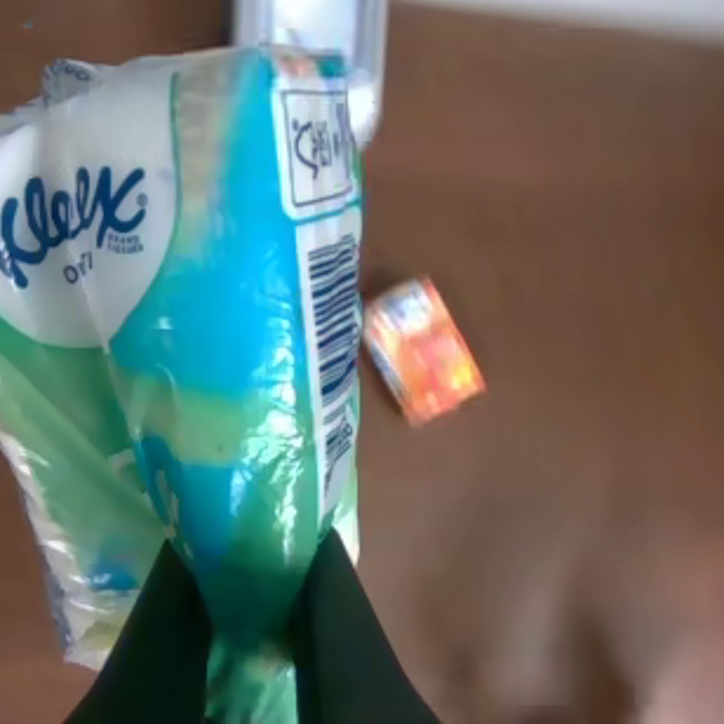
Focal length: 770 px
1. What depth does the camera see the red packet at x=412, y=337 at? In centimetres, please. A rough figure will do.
49
